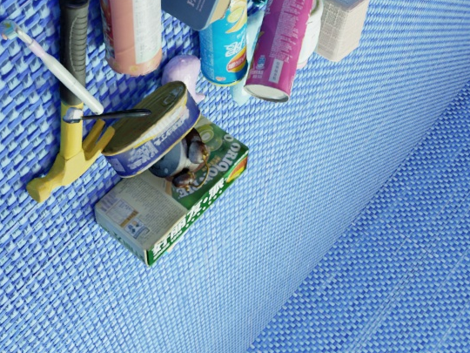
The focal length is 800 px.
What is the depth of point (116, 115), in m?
0.971
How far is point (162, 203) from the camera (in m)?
1.202
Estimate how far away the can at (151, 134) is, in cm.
107.7
